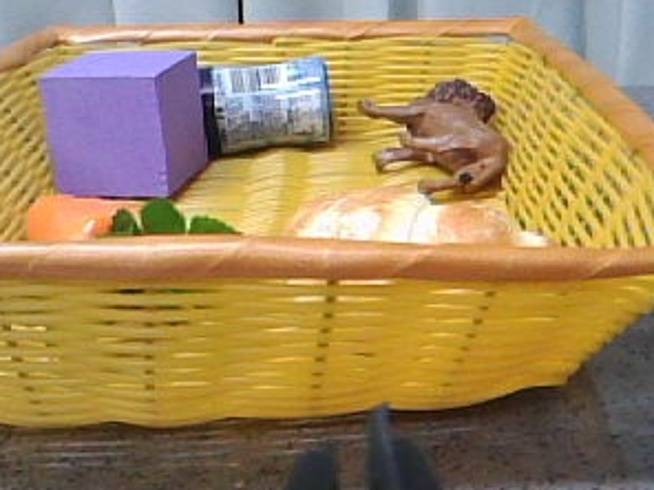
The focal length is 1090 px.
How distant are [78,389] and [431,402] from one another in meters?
0.099

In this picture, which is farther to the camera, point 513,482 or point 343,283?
point 513,482

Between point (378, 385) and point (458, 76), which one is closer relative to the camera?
point (378, 385)

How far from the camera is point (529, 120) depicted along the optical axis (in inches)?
20.56

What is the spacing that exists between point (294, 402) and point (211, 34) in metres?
0.362

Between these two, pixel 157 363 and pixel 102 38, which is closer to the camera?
pixel 157 363

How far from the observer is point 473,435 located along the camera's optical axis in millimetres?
331

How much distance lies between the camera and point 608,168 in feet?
1.250

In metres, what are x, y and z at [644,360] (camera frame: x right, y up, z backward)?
(0.109, -0.040, -0.373)

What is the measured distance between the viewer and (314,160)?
1.904 ft

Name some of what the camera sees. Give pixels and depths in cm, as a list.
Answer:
- yellow basket (193,325): 27.9 cm
- brown toy animal (445,135): 52.7 cm
- orange vegetable (85,217): 37.7 cm
- small can (270,100): 57.5 cm
- purple box (120,118): 51.2 cm

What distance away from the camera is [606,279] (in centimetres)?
27.4

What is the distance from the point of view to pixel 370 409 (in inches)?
13.38

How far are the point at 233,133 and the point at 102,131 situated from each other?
0.278 feet

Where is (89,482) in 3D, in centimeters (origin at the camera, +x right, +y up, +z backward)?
(-6.9, -6.9, -31.7)

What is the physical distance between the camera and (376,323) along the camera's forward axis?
28.3 cm

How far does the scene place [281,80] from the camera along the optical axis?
0.578 m

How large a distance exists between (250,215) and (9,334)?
22.8 cm
